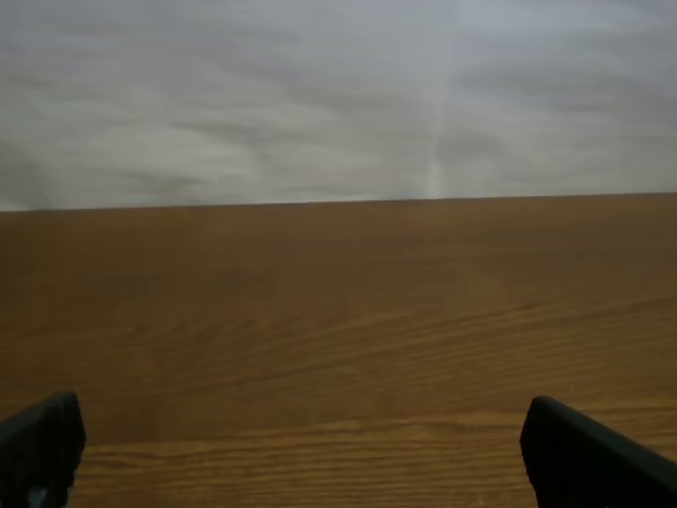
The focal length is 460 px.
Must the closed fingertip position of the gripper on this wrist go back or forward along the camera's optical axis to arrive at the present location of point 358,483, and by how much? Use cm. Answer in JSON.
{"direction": "forward", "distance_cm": 17.9}

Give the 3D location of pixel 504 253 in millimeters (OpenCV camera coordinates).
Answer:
(190, -1, 547)

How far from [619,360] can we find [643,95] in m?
0.448

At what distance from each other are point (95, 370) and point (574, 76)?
2.174 feet

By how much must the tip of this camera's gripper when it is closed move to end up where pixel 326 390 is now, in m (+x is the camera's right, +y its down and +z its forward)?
(-0.001, 0.065, 0.243)

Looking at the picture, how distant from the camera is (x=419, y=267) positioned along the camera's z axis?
505mm

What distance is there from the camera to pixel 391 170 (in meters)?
0.648

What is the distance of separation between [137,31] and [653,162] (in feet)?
2.430

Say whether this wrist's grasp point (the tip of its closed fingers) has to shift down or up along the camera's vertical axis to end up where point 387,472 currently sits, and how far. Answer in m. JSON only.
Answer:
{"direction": "down", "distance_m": 0.098}

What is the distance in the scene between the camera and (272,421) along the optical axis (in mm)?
309

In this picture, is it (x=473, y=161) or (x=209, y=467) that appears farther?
(x=473, y=161)

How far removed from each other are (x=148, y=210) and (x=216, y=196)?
0.092 meters

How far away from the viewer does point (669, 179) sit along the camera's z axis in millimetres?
742

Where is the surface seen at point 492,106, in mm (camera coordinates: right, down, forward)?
(205, -197, 630)

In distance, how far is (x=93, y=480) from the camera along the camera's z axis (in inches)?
10.16

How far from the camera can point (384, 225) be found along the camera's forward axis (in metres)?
0.596

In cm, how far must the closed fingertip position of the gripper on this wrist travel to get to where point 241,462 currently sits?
21.2

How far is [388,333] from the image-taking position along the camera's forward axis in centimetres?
40.2

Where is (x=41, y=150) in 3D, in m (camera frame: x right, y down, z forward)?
(-0.374, -0.131, 0.543)

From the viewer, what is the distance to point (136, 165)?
57.7 cm

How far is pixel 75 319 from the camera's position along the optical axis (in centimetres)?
38.5

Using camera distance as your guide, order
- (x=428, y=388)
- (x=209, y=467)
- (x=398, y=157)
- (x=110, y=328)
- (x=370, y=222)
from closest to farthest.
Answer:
(x=209, y=467) → (x=428, y=388) → (x=110, y=328) → (x=370, y=222) → (x=398, y=157)

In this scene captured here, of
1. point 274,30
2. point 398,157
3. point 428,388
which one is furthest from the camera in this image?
point 398,157

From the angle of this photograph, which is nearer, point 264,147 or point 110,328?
point 110,328

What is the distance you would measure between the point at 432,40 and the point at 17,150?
535mm

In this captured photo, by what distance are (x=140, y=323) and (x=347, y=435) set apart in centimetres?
20.7

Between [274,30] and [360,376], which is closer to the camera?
[360,376]
